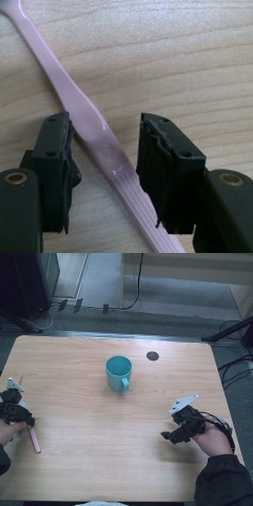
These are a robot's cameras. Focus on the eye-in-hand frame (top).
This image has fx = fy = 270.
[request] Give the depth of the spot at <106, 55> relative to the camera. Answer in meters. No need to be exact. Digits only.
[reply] 0.11
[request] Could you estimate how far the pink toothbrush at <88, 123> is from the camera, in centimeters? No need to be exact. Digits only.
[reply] 11
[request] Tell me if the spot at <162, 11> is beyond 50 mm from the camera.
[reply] yes
